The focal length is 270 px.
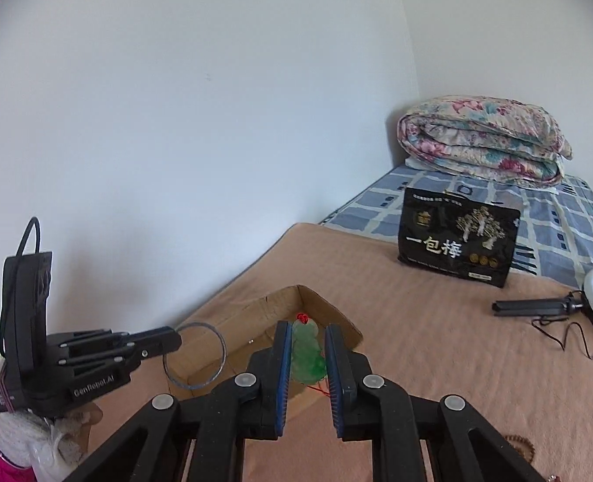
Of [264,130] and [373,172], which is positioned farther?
[373,172]

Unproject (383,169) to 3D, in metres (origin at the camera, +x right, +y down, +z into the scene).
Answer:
(0.364, -0.305, 1.065)

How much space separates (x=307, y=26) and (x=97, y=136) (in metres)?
0.611

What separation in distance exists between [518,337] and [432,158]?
0.841 meters

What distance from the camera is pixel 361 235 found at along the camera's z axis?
678 mm

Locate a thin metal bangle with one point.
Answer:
(195,357)

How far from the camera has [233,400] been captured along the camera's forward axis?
0.211 ft

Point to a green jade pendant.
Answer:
(306, 350)

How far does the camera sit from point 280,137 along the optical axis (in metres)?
0.625

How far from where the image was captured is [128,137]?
0.369 meters

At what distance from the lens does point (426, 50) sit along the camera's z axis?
3.491 ft

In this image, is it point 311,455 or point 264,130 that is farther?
point 264,130

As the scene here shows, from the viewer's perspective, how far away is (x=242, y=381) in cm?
7.3

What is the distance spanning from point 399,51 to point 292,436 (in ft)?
4.818

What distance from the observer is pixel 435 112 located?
0.844 m

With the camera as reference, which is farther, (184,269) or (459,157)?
(459,157)

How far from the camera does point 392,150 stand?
109.9 cm

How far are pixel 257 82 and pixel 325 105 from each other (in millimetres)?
256

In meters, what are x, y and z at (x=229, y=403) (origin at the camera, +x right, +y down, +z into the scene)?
(-0.019, 0.044, 0.063)
